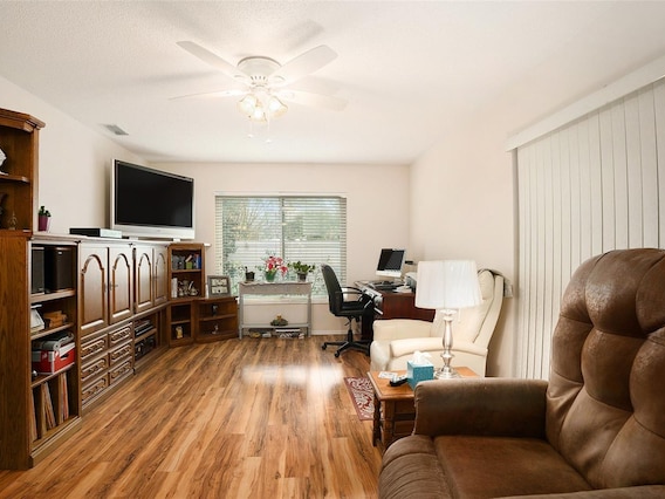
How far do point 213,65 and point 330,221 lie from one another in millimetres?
3473

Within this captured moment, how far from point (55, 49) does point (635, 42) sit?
3.08 m

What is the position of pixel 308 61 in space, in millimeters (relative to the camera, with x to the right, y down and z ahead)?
(-132, -1022, 2045)

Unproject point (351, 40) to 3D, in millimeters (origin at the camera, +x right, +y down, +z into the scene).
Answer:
(109, -1200, 2163)

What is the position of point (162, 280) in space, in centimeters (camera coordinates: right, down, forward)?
(-200, 36, 437)

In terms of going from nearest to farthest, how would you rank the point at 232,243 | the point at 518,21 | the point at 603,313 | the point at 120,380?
the point at 603,313
the point at 518,21
the point at 120,380
the point at 232,243

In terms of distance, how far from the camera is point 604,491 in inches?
34.2

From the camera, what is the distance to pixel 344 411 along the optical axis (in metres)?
2.75

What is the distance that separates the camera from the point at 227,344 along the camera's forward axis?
15.5 feet

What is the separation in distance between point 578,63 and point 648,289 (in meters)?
1.54

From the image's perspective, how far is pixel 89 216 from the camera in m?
3.74

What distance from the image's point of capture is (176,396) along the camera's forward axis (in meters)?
3.04

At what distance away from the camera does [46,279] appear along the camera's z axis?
7.80 ft

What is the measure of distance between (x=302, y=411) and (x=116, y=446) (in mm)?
1193

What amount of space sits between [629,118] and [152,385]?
12.4 feet

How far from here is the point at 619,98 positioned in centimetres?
178

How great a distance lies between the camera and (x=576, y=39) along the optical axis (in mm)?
2081

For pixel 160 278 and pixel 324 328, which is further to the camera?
pixel 324 328

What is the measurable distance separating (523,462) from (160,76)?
9.69 ft

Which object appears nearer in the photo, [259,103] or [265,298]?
[259,103]

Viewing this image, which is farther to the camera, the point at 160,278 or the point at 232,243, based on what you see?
the point at 232,243

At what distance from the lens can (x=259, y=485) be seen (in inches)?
73.8

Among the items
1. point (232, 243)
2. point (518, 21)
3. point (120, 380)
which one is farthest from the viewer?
point (232, 243)
